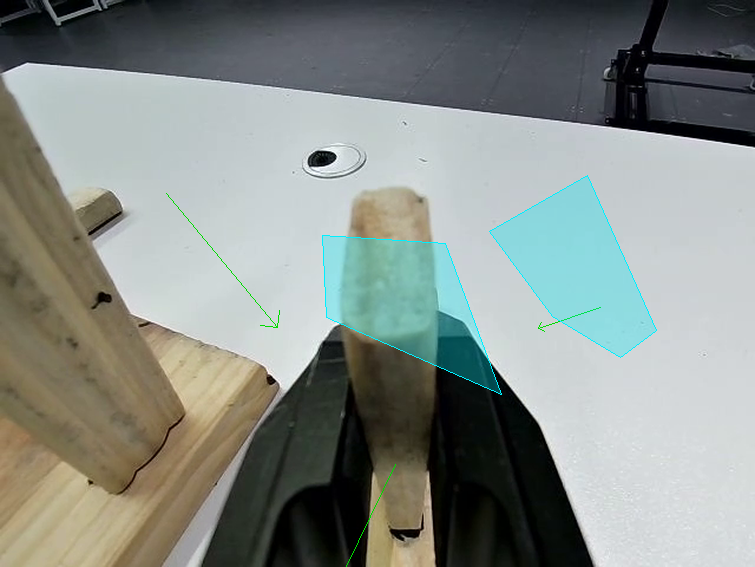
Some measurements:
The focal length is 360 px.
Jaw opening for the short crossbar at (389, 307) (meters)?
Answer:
0.014 m
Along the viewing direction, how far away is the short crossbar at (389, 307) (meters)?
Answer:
0.055 m
